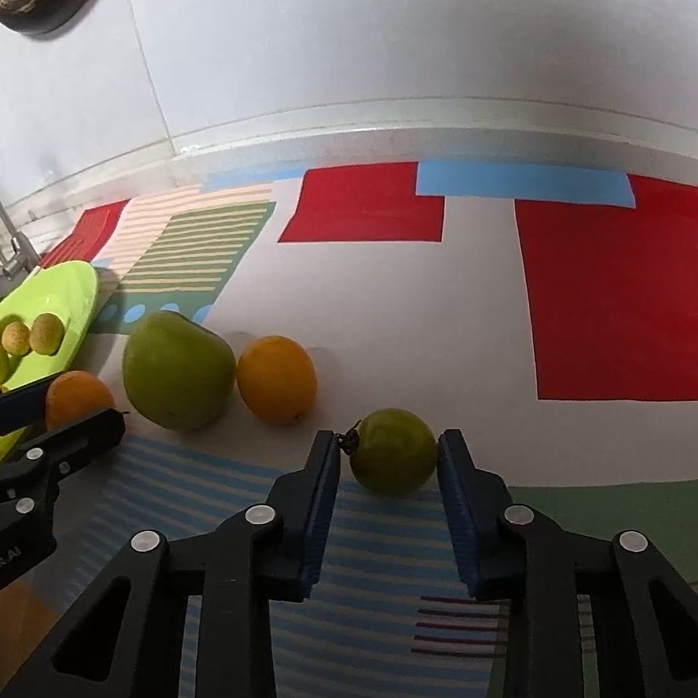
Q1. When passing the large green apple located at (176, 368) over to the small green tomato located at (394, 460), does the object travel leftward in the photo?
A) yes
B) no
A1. B) no

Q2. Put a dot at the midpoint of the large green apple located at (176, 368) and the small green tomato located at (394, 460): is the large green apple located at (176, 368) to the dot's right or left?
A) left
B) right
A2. A) left

